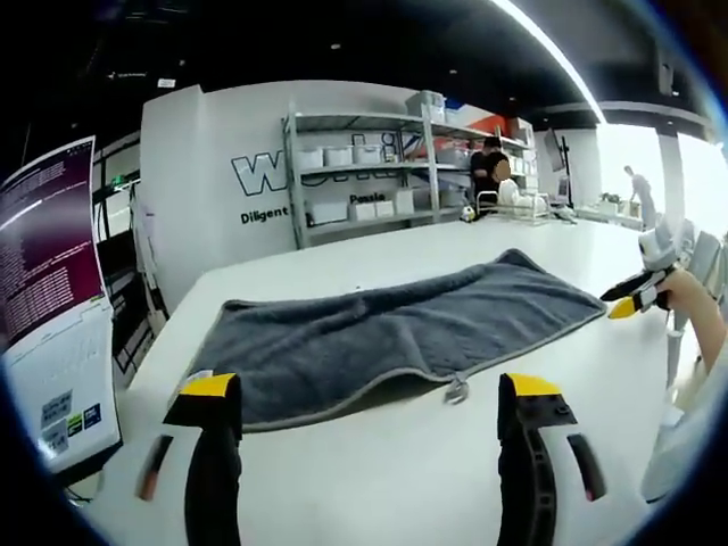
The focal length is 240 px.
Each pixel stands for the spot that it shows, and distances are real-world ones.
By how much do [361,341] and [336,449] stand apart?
164mm

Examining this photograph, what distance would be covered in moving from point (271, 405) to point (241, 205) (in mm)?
2583

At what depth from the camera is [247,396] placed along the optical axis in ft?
0.737

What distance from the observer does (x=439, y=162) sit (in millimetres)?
3063

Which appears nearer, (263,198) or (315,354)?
(315,354)

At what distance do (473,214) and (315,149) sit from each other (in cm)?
164.5

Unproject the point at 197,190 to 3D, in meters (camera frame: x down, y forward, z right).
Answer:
(-0.865, 1.967, -1.802)

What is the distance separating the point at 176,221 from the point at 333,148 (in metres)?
1.831

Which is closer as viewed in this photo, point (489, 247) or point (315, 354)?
point (315, 354)

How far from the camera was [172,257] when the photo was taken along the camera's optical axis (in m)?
1.940

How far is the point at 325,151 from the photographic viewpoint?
220.6 centimetres

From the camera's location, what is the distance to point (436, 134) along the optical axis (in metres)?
3.117

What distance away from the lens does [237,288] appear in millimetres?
625

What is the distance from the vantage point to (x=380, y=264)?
686 mm

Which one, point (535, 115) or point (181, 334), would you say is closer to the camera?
point (181, 334)

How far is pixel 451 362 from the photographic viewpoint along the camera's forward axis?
0.257 metres

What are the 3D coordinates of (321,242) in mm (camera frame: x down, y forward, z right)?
(-334, 2665, -528)

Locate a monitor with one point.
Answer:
(51,307)
